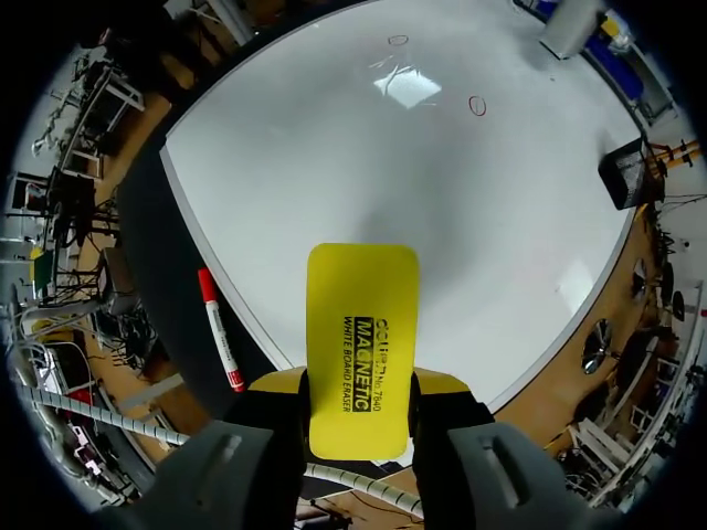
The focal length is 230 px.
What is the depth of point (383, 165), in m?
0.202
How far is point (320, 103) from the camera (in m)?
0.208
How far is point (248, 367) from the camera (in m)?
0.223
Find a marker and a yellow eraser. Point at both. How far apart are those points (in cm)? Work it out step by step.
Marker: pixel (236, 383), depth ≈ 21.4 cm
Yellow eraser: pixel (361, 286), depth ≈ 9.3 cm
Gap in the image plane ≈ 18.5 cm
Depth gap = 21.4 − 9.3 = 12.1 cm
Distance = √(gap in the image plane² + depth gap²) = √(18.5² + 12.1²) = 22.1 cm
